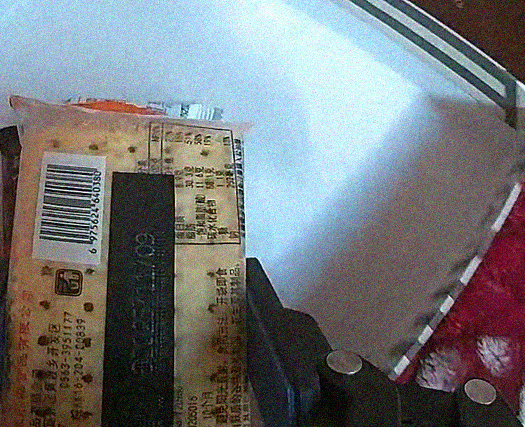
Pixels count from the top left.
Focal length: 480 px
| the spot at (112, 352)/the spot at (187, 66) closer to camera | spot at (112, 352) |
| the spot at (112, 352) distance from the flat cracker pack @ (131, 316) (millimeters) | 9 |
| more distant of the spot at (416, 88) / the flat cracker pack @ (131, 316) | spot at (416, 88) |
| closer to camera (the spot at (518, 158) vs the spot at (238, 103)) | spot at (518, 158) |
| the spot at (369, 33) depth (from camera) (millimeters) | 176 |
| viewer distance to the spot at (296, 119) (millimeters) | 177 |
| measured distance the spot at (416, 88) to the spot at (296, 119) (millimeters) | 50 |
